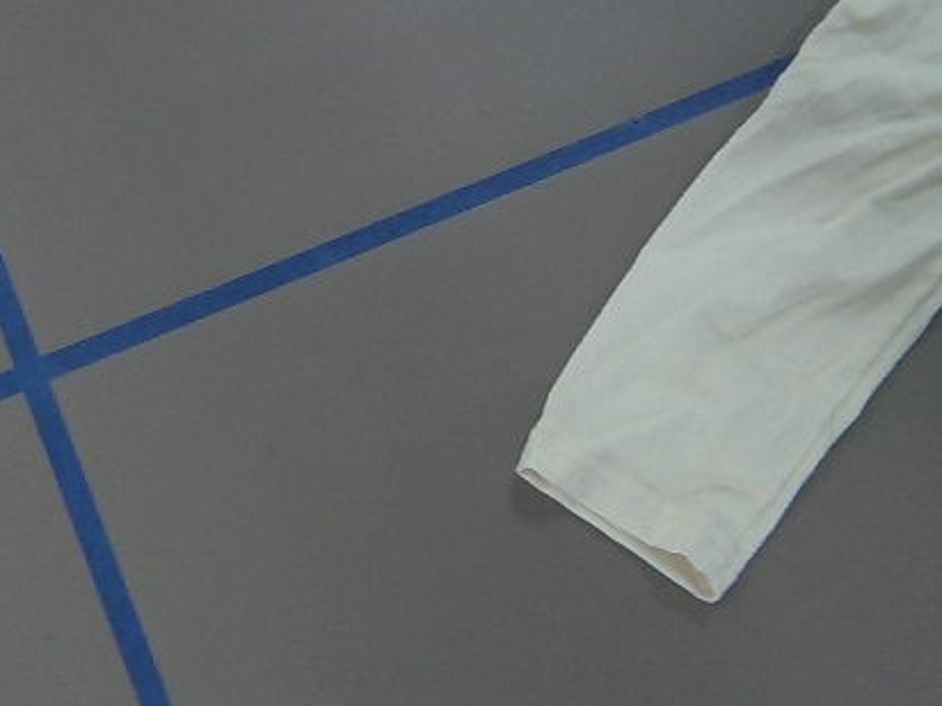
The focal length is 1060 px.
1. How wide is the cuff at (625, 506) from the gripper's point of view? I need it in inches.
0.9 inches
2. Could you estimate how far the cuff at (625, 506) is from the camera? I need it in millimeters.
412 millimeters
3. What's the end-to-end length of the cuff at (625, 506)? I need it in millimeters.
94 millimeters
